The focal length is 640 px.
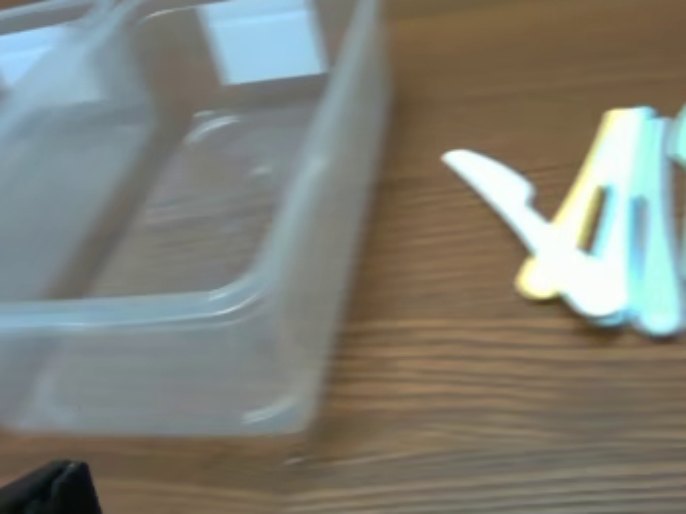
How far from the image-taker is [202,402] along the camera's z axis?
26.6 centimetres

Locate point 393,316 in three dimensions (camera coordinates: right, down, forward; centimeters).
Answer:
(2.6, 2.9, 31.9)

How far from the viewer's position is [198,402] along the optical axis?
0.266m

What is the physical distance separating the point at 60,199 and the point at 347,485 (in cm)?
25.3

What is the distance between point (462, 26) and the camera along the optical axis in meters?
0.547

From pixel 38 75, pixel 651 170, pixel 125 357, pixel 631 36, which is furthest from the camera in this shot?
pixel 631 36

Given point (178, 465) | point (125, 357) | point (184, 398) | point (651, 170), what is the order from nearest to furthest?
point (125, 357), point (184, 398), point (178, 465), point (651, 170)

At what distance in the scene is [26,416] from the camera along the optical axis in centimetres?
30.1

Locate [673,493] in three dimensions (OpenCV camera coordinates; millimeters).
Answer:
(120, 86, 223)

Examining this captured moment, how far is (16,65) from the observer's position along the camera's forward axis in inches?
20.52

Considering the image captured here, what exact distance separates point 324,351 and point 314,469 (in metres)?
0.054

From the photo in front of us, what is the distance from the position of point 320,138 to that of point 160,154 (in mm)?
259

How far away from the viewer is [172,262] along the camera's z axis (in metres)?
0.393

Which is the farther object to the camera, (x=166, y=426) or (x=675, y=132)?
(x=675, y=132)

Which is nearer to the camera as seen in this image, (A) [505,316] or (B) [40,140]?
(A) [505,316]

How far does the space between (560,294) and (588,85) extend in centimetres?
20.2

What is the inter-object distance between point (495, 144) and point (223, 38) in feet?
0.720

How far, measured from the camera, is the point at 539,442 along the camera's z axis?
0.251m

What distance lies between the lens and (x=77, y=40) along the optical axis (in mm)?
412

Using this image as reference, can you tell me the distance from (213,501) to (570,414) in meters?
0.151

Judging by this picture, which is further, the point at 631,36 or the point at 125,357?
the point at 631,36

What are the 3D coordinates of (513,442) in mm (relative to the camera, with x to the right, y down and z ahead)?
(69, 75, 254)

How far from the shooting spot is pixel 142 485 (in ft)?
0.927
